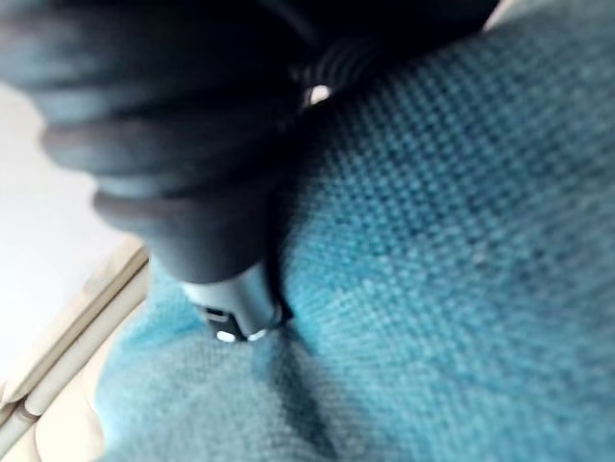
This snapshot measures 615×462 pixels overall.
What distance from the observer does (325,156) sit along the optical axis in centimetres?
6.2

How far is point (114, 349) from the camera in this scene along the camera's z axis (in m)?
0.104

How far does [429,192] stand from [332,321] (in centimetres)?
3.6

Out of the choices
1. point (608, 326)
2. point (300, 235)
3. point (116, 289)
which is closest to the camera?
point (608, 326)

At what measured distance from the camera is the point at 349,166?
0.197ft

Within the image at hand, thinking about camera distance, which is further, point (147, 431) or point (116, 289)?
point (116, 289)

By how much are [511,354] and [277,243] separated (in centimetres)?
5.1

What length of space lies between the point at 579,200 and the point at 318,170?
0.148 feet

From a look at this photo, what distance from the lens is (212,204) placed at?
59mm

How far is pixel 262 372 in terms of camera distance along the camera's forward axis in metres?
0.074

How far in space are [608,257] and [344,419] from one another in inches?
2.32

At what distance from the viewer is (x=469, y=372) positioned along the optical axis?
0.052m

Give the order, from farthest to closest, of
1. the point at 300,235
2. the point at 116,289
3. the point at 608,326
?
the point at 116,289
the point at 300,235
the point at 608,326

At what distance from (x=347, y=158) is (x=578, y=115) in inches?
1.49

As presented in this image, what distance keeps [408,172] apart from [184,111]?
42 mm

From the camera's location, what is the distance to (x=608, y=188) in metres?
0.044

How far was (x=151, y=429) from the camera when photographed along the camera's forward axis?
0.076 metres

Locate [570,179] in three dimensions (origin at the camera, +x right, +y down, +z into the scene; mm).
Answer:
(44, -10, 46)

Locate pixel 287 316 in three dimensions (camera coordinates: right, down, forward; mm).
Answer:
(-3, 20, 79)

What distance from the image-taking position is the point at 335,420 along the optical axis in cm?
6.8

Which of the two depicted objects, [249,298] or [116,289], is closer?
[249,298]

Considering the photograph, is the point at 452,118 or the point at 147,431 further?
the point at 147,431

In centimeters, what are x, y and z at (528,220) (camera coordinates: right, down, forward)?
(3.8, -0.4, 4.8)
